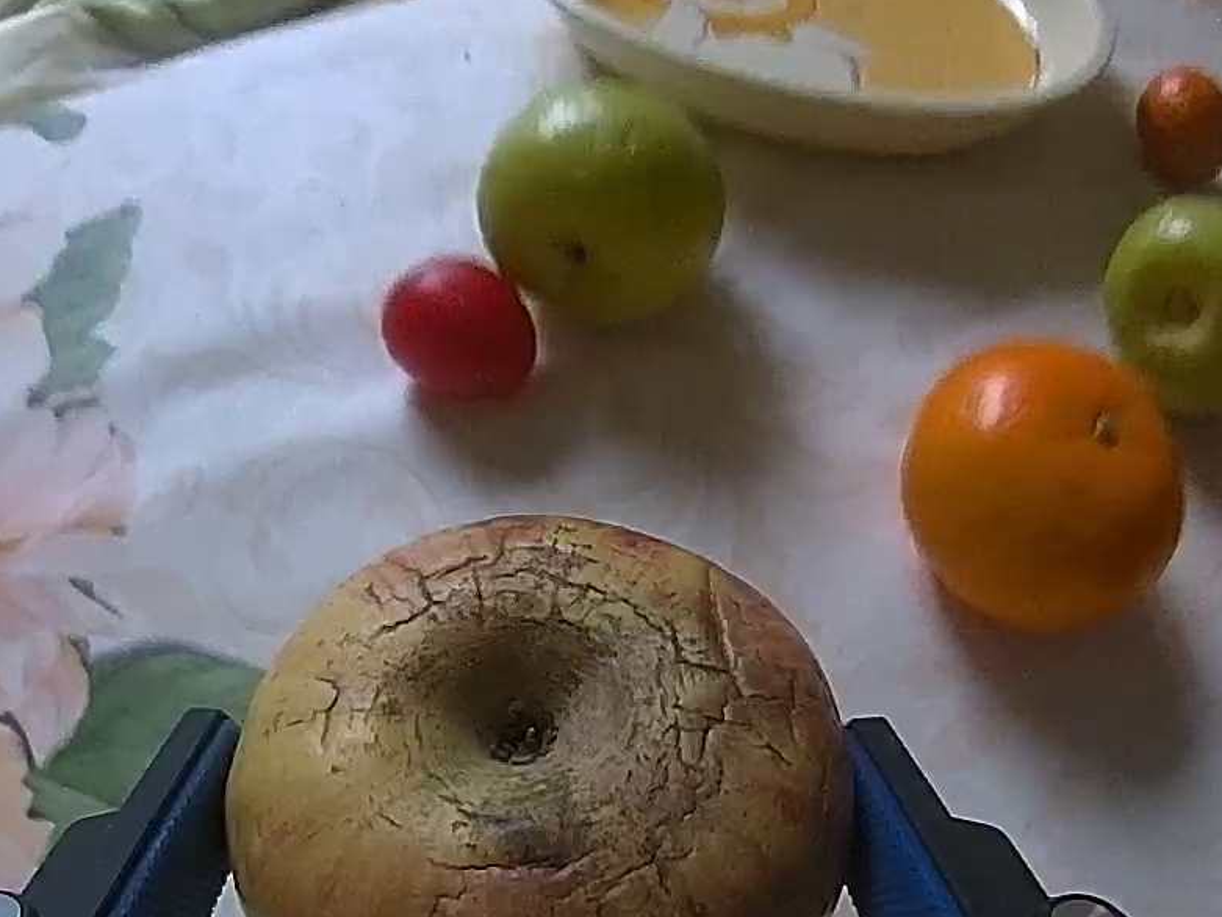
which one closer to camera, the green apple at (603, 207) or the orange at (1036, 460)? The orange.
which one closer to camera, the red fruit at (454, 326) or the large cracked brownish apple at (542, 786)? The large cracked brownish apple.
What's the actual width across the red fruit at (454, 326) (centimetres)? 3.2 centimetres.
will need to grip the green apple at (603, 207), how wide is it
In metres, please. 0.052 metres.
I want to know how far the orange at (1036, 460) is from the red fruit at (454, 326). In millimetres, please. 115 millimetres.
